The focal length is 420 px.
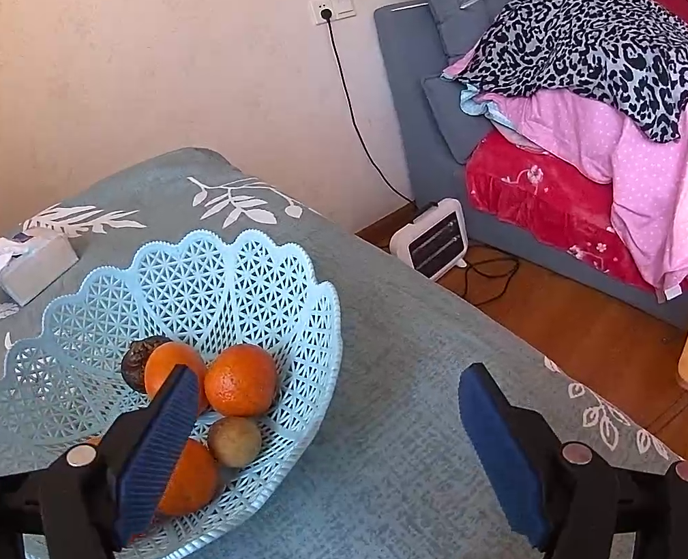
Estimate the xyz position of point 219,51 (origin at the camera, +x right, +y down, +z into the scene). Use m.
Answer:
(-0.368, -0.683, 1.087)

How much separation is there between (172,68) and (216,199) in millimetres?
862

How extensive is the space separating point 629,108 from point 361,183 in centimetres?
100.8

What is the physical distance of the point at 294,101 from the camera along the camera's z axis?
1.292 metres

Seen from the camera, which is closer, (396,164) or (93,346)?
(93,346)

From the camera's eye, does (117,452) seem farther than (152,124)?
No

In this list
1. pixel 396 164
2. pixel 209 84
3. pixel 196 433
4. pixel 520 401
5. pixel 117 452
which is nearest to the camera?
pixel 117 452

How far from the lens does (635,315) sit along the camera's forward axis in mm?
1050

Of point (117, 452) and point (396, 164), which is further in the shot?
point (396, 164)

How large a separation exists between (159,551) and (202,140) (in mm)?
1230

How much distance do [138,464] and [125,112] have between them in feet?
3.957

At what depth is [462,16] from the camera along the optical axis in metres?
1.229

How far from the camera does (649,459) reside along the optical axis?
0.139 metres

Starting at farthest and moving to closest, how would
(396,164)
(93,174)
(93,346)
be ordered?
(396,164) → (93,174) → (93,346)

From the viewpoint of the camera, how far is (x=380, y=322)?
0.233m

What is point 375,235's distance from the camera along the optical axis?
1680 mm

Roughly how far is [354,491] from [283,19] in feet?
4.494

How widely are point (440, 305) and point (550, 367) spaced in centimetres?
7.2

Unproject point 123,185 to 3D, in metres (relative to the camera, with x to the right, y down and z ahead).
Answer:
(-0.321, -0.136, 0.542)

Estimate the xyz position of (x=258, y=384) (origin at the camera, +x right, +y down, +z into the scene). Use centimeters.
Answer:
(-3.9, 4.9, 18.9)

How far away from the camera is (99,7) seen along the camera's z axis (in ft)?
2.718

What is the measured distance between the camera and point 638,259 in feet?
2.989

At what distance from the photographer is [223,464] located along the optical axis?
17.1 centimetres
